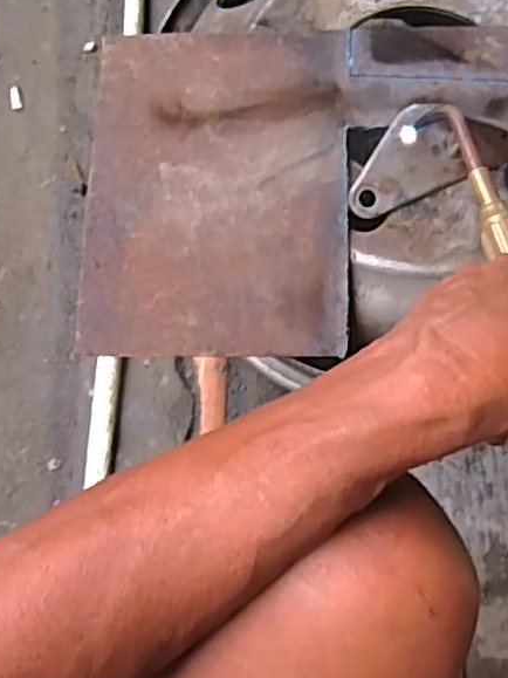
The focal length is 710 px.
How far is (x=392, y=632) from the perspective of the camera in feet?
0.857

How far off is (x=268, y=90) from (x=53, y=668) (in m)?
0.404

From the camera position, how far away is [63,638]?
0.831 ft

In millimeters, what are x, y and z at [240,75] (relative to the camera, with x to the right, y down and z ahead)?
(-9, -199, 520)

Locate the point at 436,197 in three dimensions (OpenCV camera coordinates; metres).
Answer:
(0.132, -0.103, 0.494)

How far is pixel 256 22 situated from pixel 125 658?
0.454m

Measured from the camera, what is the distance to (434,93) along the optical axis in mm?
502

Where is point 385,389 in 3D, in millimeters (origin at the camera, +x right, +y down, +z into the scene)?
(51, 18, 266)

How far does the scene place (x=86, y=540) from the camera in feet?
0.851

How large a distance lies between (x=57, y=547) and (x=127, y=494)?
29 millimetres

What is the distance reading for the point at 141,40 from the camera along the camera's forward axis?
1.778 ft

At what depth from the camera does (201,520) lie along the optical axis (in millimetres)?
257

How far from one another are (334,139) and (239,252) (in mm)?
108

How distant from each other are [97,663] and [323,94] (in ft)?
1.320

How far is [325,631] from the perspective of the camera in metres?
0.262

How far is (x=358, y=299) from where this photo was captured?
494mm

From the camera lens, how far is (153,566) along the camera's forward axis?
257 mm
